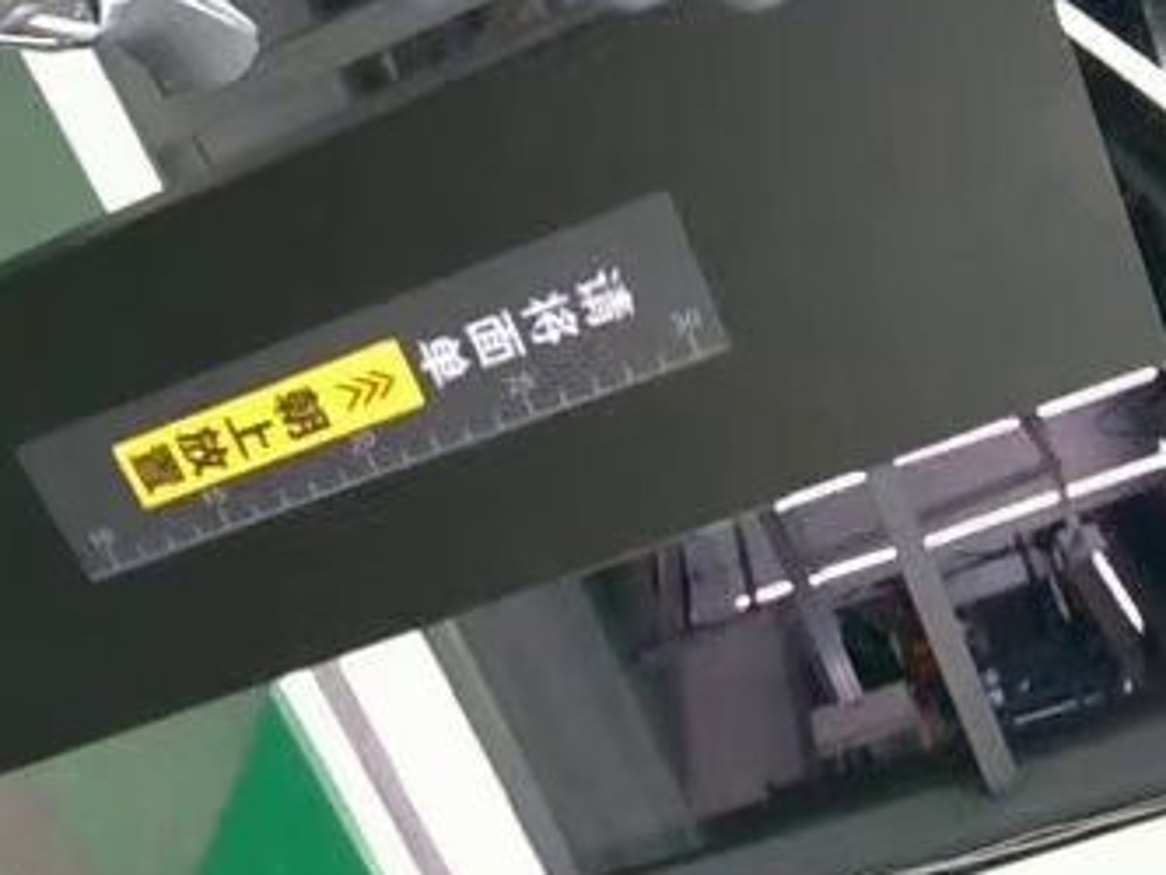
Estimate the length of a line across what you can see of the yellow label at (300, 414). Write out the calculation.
Physical size ~ 9.3 cm
Edges: (127, 481), (415, 371)
Apparent size = sqrt((415 - 127)**2 + (481 - 371)**2) = 308 px
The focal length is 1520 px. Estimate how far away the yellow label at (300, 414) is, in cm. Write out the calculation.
Depth = focal length * physical size / apparent size = 1520 * 9.3 / 308 = 45.9 cm
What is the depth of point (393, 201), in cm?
40.2
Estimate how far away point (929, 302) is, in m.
0.39
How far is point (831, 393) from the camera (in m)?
0.41
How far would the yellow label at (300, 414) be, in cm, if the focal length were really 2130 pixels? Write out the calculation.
Depth = focal length * physical size / apparent size = 2130 * 9.3 / 308 = 64.3 cm
